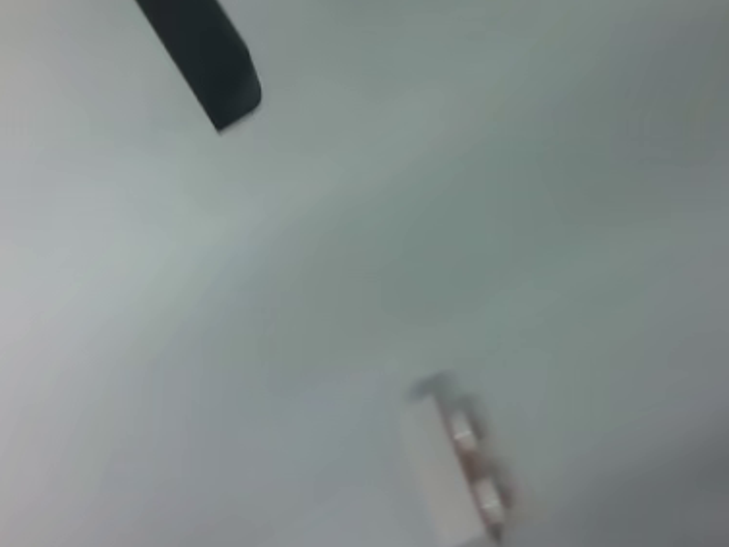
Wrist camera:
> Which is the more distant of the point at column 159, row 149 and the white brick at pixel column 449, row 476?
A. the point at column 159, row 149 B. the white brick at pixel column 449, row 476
A.
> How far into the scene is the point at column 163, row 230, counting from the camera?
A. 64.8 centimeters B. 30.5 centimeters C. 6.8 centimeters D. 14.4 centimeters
B.
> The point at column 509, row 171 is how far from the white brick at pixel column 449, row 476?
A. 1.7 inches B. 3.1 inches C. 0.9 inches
B.
